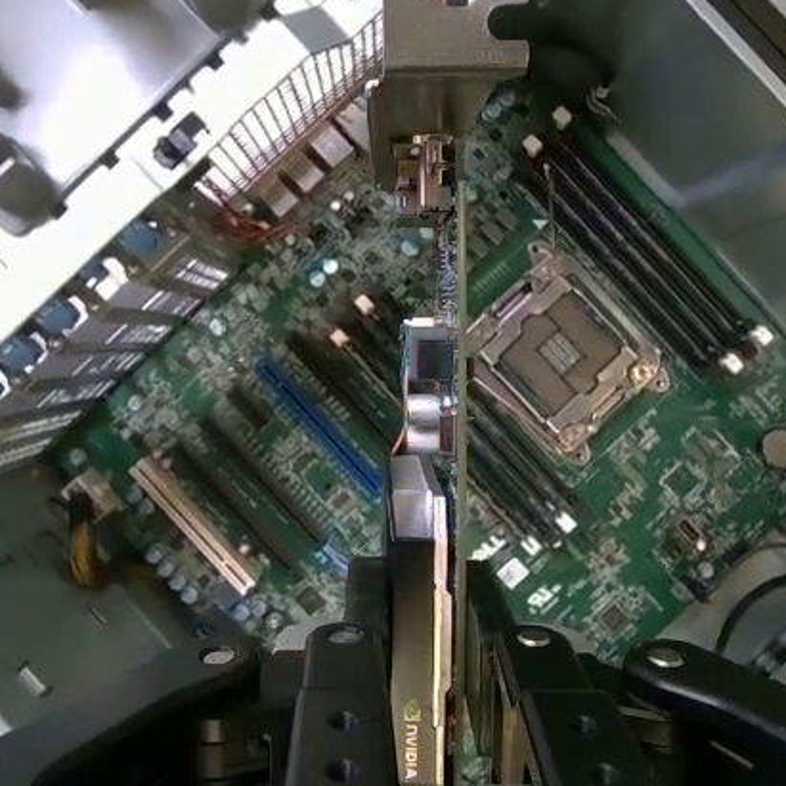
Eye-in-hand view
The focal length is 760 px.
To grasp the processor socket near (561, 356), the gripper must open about 81 mm.
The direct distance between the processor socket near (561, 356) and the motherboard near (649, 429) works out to 59 mm.
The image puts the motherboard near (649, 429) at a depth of 387 mm.
